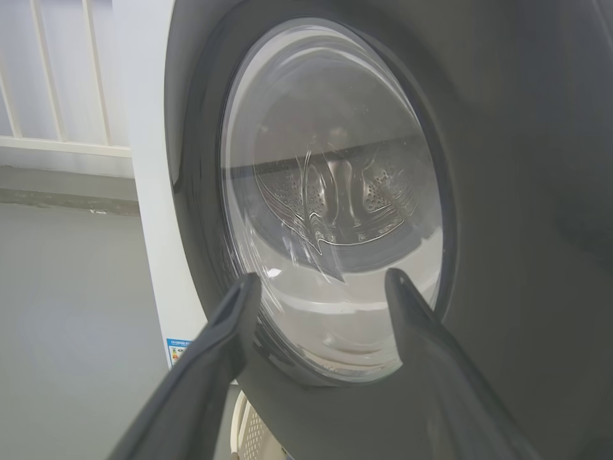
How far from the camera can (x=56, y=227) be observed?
1.118 meters

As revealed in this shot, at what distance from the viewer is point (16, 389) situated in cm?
60.3

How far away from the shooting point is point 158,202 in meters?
0.445

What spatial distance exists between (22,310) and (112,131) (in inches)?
26.06

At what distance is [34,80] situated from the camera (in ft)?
3.492

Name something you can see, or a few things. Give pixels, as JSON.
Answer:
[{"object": "door", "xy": [562, 223]}]

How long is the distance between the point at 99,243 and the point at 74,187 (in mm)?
344

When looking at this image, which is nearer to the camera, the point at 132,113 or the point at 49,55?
the point at 132,113

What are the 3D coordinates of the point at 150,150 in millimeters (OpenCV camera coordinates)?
(-198, -101, 413)

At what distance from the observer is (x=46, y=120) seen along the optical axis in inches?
44.58

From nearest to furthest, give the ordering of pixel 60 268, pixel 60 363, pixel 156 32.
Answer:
pixel 156 32 → pixel 60 363 → pixel 60 268

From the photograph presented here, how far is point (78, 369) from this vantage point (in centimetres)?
65.2

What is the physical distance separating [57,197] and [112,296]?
2.047 feet

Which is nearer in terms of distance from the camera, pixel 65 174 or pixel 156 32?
pixel 156 32

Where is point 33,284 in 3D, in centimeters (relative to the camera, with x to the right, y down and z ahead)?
(-72.0, 14.4, 86.7)

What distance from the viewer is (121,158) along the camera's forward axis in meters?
1.280

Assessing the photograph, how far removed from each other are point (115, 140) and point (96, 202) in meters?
0.247

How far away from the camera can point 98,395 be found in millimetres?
609
